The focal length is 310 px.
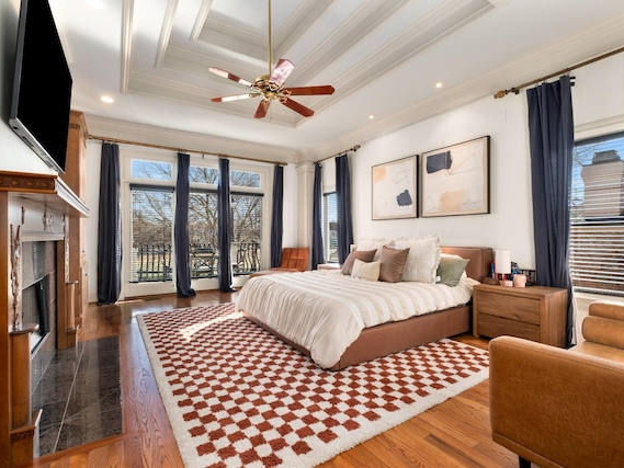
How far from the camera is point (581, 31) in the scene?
9.44 feet

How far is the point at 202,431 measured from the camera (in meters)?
1.77

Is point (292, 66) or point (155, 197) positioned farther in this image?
point (155, 197)

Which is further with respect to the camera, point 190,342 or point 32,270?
point 190,342

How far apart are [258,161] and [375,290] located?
4.48m

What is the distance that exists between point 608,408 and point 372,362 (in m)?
1.81

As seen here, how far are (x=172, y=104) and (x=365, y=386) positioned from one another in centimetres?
440

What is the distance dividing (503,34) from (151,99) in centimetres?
425

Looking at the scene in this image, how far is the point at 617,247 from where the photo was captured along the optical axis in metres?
2.77

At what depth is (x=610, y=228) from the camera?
9.24 feet

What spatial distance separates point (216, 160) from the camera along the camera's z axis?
20.3 feet

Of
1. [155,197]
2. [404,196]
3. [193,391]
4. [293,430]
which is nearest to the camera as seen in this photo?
[293,430]

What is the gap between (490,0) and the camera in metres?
2.53

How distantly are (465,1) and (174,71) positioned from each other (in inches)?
129

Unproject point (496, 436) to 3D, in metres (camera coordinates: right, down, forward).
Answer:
(0.84, 0.92, 1.41)

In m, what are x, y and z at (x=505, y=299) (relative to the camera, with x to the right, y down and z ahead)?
(1.91, 0.65, 3.07)

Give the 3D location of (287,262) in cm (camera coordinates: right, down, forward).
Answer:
(-51, 61, 664)

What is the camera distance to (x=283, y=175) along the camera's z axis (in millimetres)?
6937

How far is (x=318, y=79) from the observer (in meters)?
4.07

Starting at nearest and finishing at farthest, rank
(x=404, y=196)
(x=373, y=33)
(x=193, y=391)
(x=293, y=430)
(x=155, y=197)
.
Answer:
(x=293, y=430)
(x=193, y=391)
(x=373, y=33)
(x=404, y=196)
(x=155, y=197)

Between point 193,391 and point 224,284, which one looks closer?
point 193,391

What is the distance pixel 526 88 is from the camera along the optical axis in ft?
11.0

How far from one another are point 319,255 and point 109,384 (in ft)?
14.8
